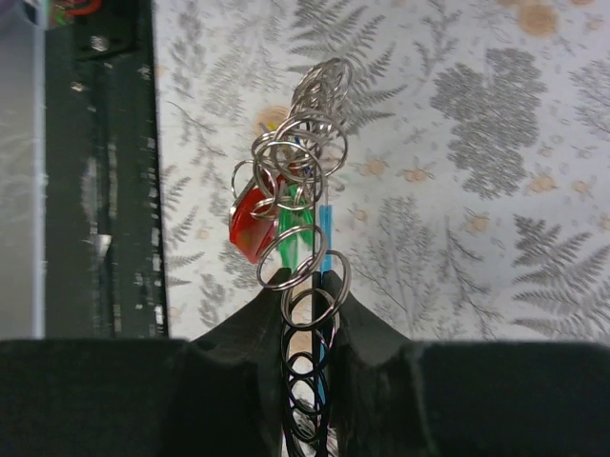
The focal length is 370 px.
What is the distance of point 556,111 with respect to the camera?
0.296 m

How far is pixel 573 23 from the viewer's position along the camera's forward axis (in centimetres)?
30.5

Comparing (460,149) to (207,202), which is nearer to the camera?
(460,149)

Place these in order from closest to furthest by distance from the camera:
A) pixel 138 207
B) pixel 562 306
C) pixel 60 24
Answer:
pixel 562 306, pixel 138 207, pixel 60 24

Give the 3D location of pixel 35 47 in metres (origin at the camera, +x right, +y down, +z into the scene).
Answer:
(-0.296, -0.202, 0.401)

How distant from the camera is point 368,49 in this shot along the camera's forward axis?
334 millimetres

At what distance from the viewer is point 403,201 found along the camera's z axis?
307 millimetres

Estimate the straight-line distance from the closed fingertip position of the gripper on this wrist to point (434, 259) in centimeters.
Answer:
17.8

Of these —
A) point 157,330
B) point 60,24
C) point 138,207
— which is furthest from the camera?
point 60,24

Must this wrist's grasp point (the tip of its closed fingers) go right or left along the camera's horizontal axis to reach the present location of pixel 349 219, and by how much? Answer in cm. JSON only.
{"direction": "right", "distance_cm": 3.5}

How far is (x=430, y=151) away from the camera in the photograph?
310 millimetres

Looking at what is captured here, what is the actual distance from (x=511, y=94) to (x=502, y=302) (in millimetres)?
170

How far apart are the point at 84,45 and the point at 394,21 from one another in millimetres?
314

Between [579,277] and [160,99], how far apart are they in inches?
15.57

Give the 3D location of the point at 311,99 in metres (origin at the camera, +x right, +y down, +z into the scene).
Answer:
(0.001, -0.051, 0.143)

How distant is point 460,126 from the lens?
308 mm

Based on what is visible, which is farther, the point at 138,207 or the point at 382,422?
the point at 138,207

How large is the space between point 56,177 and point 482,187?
0.397 meters

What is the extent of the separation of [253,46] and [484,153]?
0.768ft

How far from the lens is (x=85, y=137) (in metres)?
0.370

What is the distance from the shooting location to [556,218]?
0.933 ft

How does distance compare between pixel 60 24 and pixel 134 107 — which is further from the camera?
pixel 60 24

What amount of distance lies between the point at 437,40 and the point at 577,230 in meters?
0.195

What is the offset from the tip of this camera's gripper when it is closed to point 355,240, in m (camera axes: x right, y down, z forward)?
(0.040, -0.012, 0.160)

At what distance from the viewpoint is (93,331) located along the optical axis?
335mm

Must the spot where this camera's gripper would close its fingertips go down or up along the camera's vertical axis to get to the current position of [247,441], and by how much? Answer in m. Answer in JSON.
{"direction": "down", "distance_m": 0.017}

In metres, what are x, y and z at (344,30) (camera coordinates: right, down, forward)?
(0.033, -0.186, 0.341)
